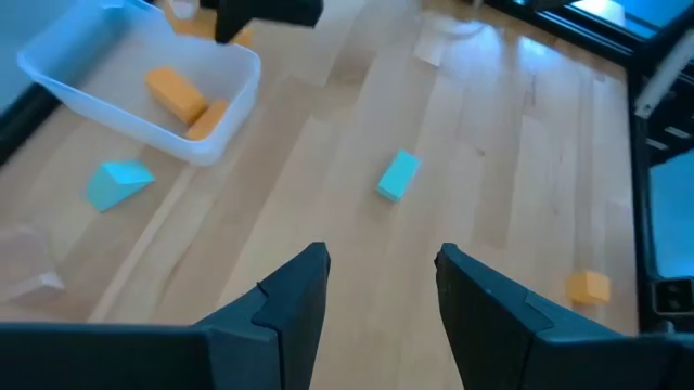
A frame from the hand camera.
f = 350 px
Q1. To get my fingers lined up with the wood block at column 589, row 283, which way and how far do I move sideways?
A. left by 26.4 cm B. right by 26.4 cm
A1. B

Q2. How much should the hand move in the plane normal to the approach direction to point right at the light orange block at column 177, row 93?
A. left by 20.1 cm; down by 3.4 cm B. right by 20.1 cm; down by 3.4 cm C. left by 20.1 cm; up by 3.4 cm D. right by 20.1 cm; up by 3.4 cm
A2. C

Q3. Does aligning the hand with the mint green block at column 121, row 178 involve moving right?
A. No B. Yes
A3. A

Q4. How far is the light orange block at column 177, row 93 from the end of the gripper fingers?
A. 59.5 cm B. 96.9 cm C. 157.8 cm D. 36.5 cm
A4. D

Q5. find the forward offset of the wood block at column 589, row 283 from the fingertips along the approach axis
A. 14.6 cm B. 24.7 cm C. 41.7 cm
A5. B

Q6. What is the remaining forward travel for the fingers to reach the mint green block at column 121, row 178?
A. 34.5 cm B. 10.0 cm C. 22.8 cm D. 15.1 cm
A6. C

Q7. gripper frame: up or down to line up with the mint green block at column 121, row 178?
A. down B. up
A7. A

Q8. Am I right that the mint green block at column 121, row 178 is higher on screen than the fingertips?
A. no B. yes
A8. B

